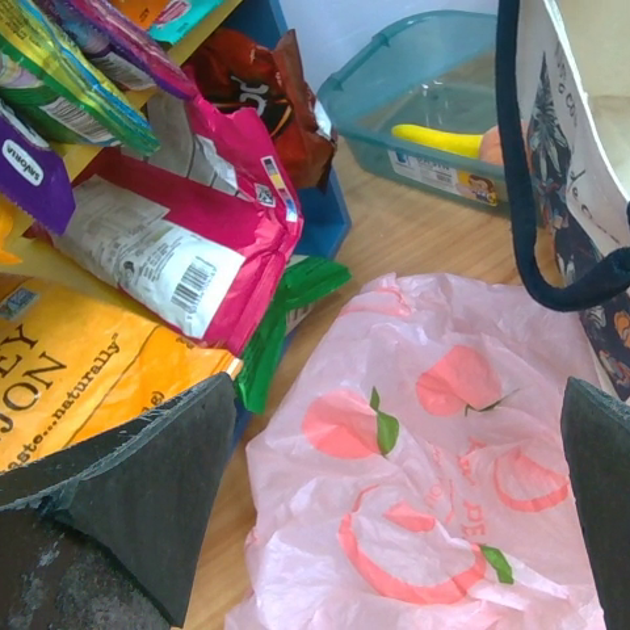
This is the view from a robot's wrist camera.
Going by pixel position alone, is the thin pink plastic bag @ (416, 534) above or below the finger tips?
below

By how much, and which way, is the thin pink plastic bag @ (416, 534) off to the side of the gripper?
0.9 cm to the right

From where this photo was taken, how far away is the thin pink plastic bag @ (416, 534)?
roughly 27.6 cm

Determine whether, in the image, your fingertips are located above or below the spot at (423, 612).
above

